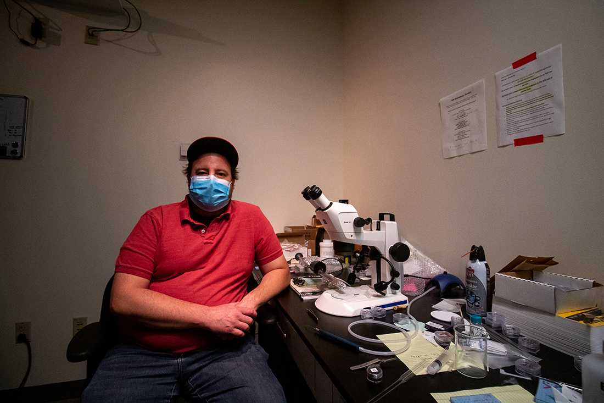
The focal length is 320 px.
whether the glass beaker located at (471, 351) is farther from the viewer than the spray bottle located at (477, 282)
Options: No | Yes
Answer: No
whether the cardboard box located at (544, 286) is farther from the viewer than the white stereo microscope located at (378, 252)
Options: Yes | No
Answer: No
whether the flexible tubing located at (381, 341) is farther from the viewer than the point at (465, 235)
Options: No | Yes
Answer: No
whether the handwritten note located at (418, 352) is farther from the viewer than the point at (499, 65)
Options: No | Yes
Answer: No
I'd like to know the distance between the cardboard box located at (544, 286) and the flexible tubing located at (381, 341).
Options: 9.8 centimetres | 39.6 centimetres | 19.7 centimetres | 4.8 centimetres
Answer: 39.6 centimetres
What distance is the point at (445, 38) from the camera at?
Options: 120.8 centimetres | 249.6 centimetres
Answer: 120.8 centimetres
